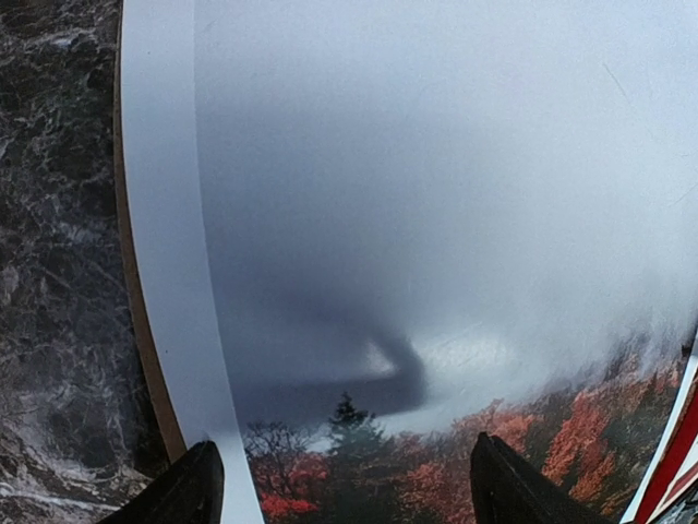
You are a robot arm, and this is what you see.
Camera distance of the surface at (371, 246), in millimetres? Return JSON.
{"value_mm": 91}
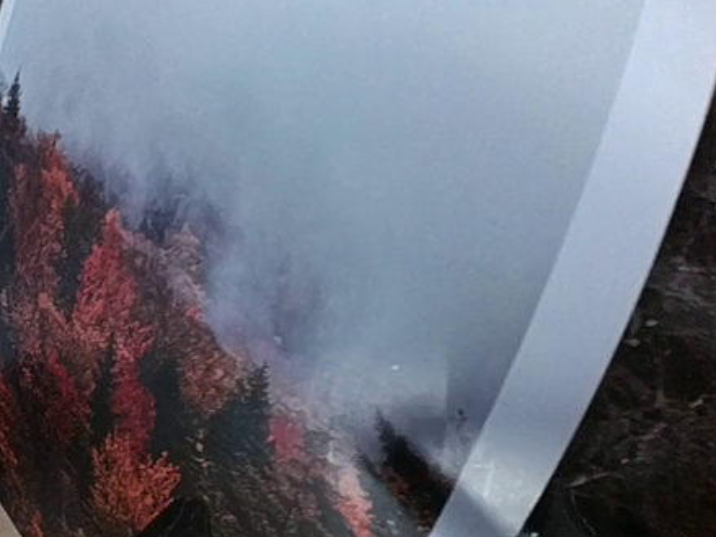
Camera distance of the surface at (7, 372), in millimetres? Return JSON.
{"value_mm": 217}
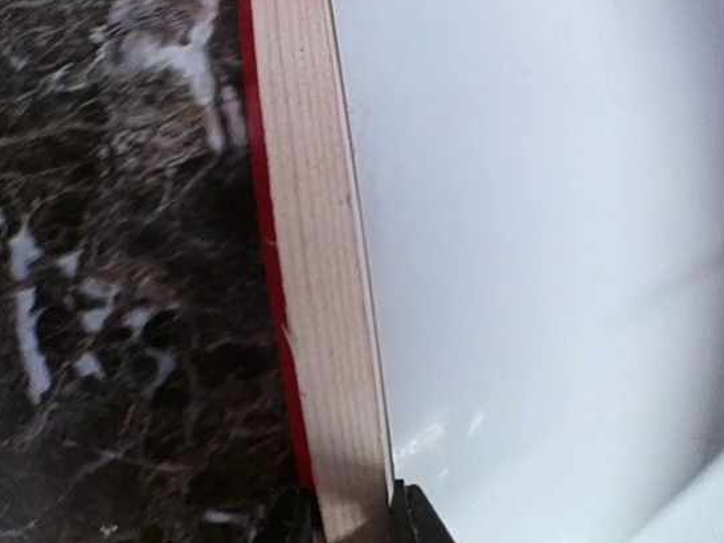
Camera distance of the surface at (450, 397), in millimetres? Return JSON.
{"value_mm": 117}
